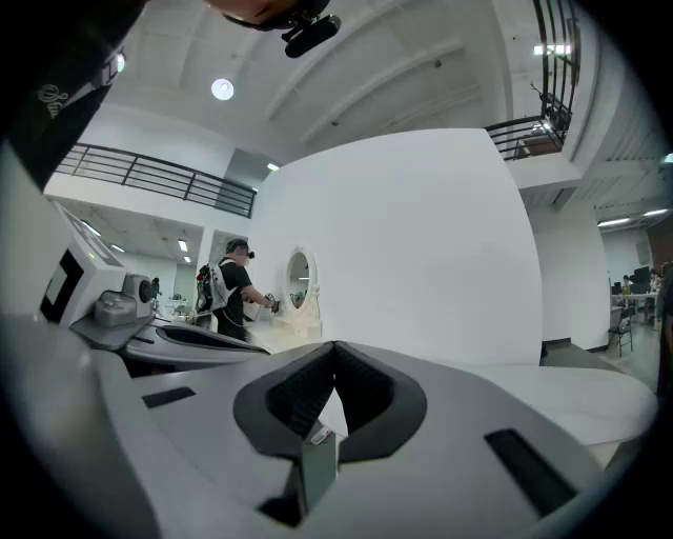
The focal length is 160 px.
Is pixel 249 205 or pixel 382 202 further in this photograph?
pixel 249 205

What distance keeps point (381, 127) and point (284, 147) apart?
2.732 metres

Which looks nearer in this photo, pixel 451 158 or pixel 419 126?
pixel 451 158

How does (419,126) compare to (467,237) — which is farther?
(419,126)

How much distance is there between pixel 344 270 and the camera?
118.8cm

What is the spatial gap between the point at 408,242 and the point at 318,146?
4644 millimetres

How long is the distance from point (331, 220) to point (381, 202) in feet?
1.598

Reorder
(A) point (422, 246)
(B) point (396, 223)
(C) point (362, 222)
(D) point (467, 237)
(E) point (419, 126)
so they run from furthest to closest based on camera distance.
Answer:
1. (E) point (419, 126)
2. (C) point (362, 222)
3. (B) point (396, 223)
4. (A) point (422, 246)
5. (D) point (467, 237)

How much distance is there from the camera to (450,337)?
0.639 meters

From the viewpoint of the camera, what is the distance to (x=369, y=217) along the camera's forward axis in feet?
3.611

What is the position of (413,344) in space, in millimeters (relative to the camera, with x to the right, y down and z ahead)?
(419, 422, 758)

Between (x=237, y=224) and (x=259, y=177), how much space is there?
168.9 cm

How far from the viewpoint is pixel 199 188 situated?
263.5 cm

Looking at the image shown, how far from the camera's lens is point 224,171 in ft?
10.179

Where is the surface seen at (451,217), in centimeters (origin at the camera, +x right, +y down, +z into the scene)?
(61.5, -26.2, 71.8)

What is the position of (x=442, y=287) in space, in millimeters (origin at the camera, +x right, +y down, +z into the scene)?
(536, 108, 714)

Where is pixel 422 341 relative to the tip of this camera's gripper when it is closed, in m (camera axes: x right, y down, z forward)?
(0.459, 0.341, 0.624)

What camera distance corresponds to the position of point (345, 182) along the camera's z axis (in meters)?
1.344

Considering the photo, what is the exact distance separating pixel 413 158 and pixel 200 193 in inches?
158.93

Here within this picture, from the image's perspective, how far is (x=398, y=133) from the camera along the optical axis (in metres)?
1.014

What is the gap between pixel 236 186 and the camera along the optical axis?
3.230 m

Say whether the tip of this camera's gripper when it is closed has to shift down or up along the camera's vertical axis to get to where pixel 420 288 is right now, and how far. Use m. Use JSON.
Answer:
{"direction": "down", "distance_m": 0.068}

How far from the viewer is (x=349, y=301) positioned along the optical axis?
1.108m

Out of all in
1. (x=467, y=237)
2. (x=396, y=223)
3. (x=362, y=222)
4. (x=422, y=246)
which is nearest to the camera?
(x=467, y=237)

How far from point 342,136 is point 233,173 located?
10.160ft

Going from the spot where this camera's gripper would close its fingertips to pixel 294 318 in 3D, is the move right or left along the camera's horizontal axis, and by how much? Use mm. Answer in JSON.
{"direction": "left", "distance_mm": 385}

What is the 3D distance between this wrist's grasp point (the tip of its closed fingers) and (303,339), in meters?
1.198
